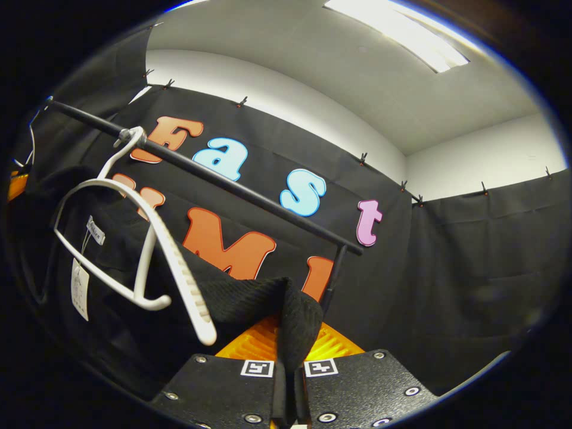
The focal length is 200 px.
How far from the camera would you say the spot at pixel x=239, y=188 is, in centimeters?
25.6
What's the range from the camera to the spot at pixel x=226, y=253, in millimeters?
724
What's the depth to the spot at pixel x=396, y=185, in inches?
46.1
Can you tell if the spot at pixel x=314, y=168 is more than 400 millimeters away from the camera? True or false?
True.
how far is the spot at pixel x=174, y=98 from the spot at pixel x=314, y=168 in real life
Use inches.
38.8
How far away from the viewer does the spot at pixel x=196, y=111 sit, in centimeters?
83.1
